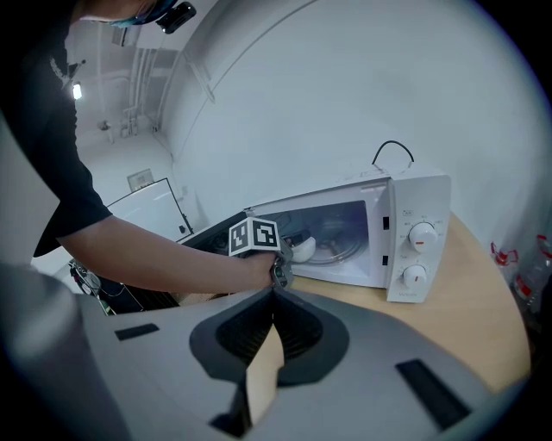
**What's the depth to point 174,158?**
182.4 centimetres

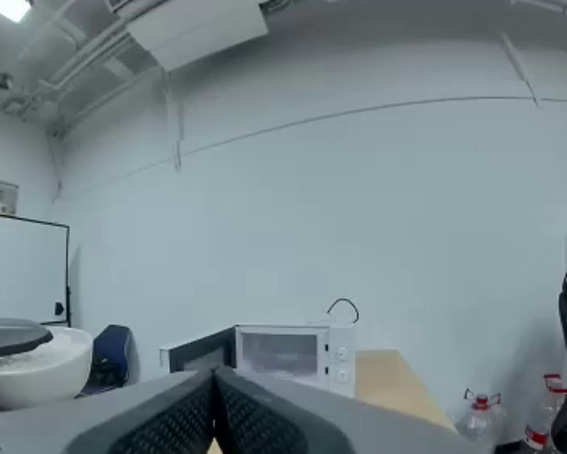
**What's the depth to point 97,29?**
128.3 centimetres

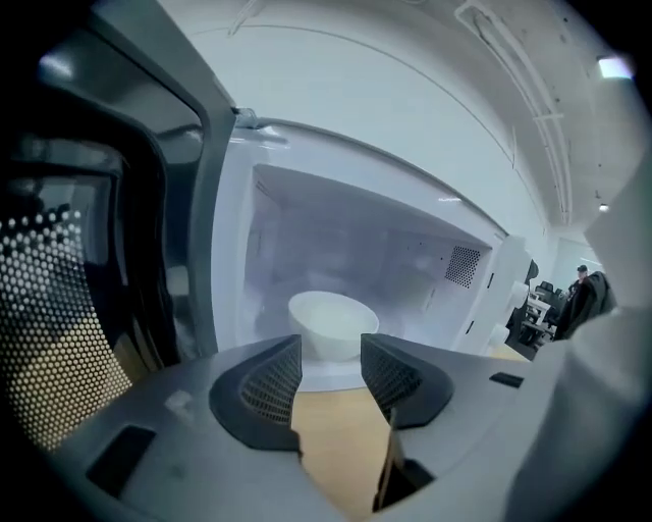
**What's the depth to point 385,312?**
26.8 centimetres

